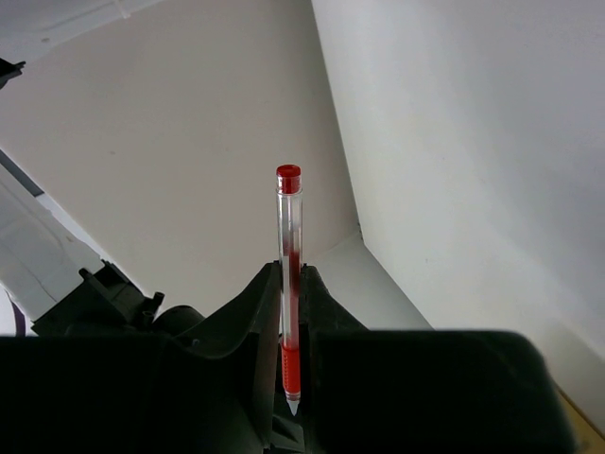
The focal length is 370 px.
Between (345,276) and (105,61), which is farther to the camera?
(345,276)

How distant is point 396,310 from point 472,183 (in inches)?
21.59

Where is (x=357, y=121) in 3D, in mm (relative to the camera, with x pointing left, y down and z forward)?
(-90, -185, 646)

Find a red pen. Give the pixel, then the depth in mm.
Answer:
[290, 285], 141 mm

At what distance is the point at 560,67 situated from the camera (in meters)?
0.255

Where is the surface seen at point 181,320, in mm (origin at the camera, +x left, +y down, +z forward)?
(110, 83, 329)

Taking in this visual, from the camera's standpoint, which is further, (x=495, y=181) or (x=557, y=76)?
(x=495, y=181)

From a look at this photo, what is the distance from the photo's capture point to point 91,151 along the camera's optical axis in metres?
0.671

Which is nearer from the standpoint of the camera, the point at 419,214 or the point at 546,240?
the point at 546,240

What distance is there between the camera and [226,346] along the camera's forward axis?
0.070 m

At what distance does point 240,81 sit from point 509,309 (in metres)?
0.597

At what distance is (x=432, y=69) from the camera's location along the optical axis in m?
0.385

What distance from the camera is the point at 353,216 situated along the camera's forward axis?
1.051 m

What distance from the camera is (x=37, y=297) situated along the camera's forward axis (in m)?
0.289

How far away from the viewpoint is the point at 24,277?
0.289 m

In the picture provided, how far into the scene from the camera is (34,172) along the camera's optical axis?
651mm

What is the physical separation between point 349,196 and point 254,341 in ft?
3.093

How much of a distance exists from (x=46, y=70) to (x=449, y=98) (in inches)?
23.72
